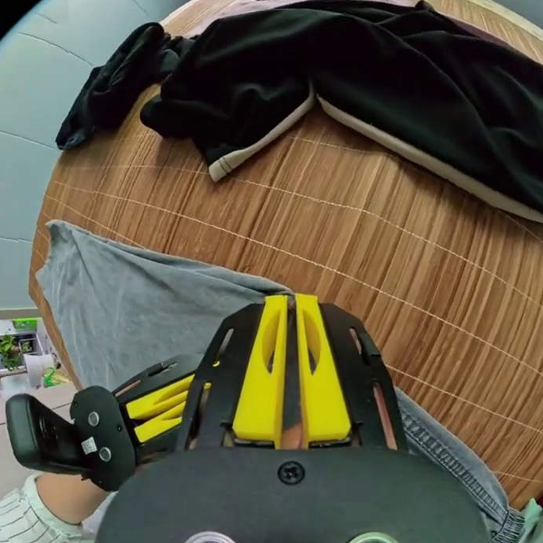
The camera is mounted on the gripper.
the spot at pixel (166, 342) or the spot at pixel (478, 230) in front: the spot at pixel (478, 230)
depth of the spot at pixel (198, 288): 232 millimetres
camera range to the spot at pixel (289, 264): 220 millimetres
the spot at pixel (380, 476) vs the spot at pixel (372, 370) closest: the spot at pixel (380, 476)
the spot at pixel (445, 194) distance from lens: 170 millimetres
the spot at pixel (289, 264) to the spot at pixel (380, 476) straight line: 195 millimetres
